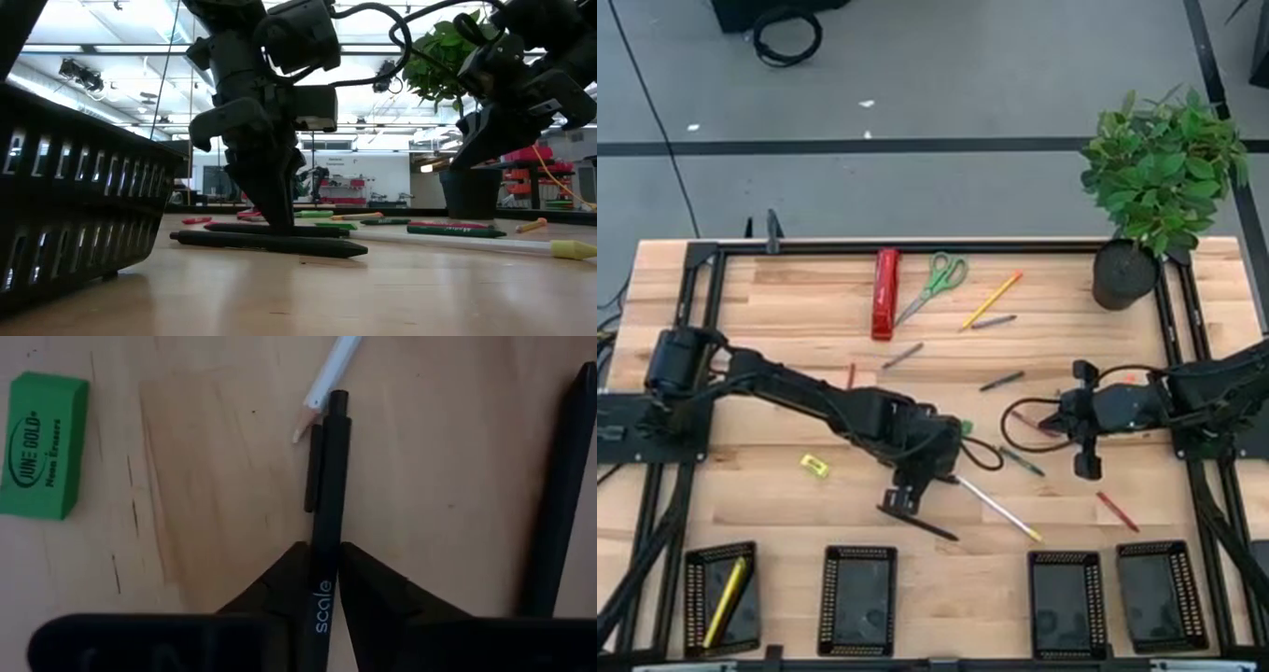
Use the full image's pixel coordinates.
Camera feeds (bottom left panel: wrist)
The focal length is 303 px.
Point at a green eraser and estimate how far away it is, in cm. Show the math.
Position in the image: (42, 442)
Endpoints: (37, 517), (51, 375)
Size in the image = sqrt((51 - 37)**2 + (517 - 375)**2) = 143 px
Actual size ~ 4.6 cm
Distance = focal length * actual size / size in the image = 303 * 4.6 / 143 = 9.7 cm
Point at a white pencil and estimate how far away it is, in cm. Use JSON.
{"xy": [328, 374], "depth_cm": 10.6}
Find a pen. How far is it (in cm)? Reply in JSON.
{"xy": [325, 496], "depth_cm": 9.9}
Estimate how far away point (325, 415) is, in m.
0.11
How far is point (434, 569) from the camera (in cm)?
11.3
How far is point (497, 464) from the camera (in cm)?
11.3
